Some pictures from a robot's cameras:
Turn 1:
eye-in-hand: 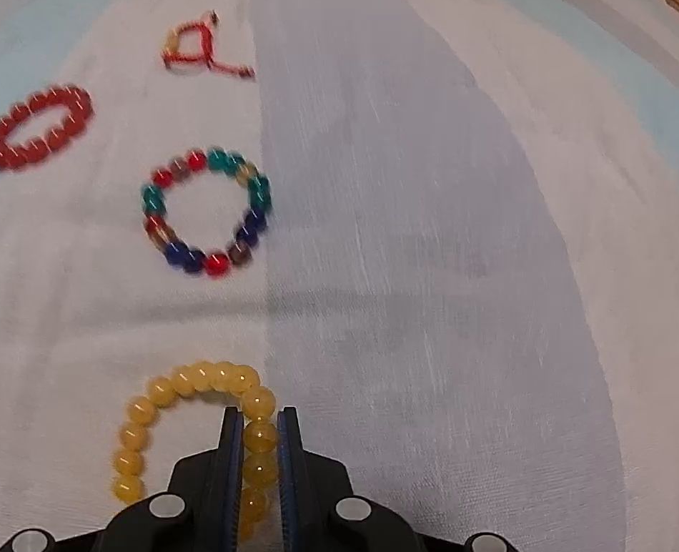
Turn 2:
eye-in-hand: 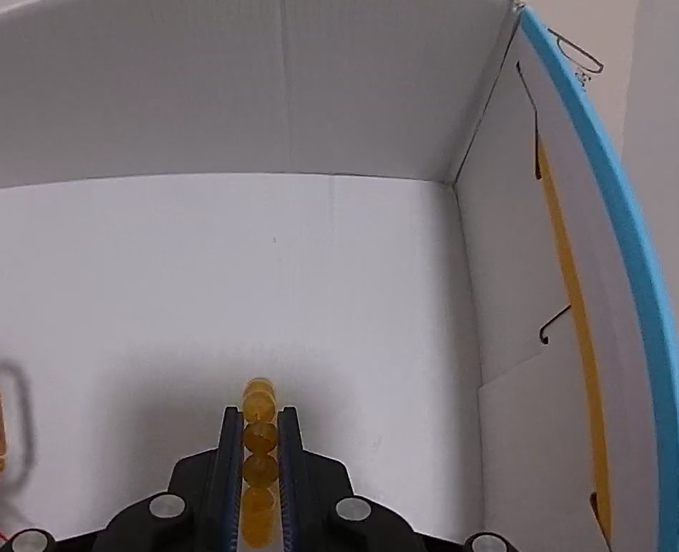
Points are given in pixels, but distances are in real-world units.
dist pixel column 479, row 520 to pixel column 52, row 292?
23.4 cm

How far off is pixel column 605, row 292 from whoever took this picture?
10.6 cm

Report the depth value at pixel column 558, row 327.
13.1 cm

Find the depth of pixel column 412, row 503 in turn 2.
16.6 cm

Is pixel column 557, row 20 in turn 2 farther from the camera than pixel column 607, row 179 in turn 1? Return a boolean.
True

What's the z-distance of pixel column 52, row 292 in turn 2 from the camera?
19.1 cm

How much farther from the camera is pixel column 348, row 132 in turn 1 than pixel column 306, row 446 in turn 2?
5.4 cm

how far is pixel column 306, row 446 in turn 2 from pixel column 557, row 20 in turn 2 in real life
49.0 cm

